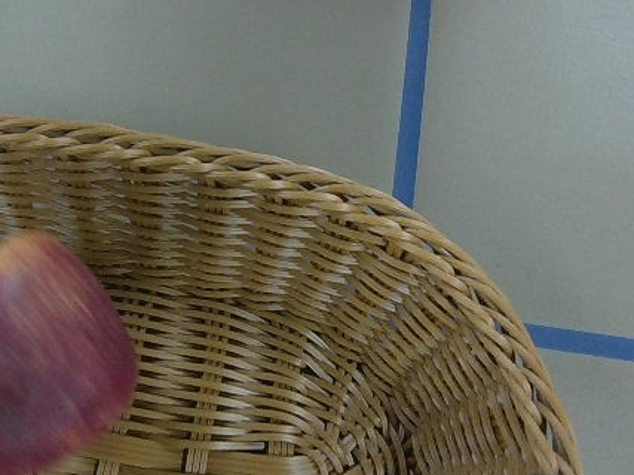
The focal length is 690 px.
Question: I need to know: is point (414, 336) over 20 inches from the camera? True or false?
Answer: False

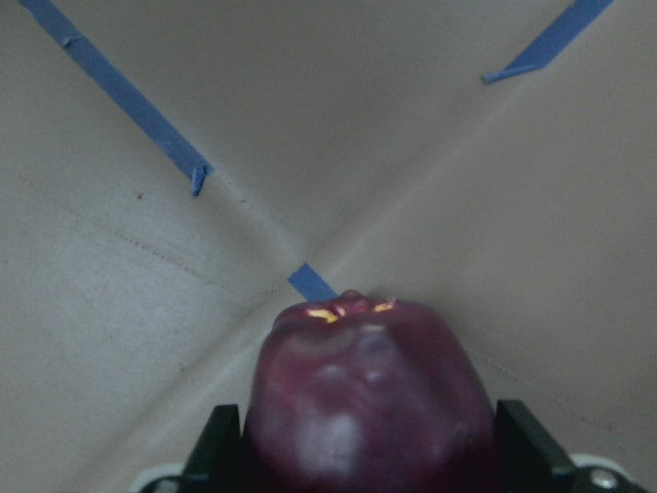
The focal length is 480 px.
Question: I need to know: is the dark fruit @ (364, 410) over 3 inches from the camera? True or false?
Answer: True

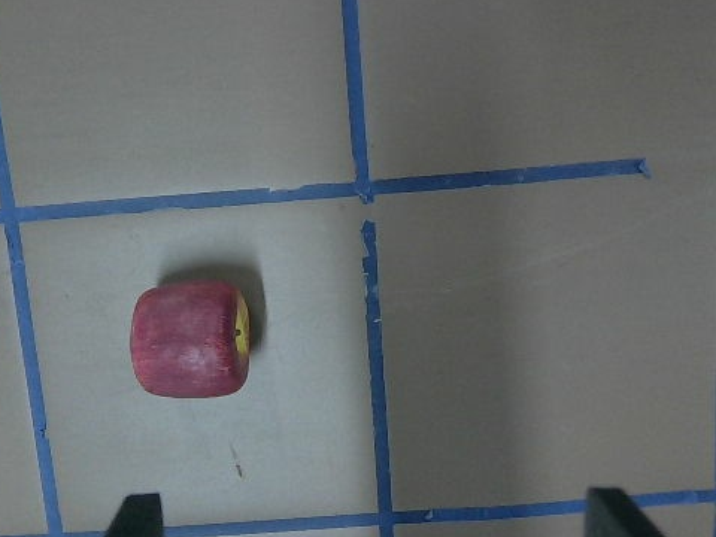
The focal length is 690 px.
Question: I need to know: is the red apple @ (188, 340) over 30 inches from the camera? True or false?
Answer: False

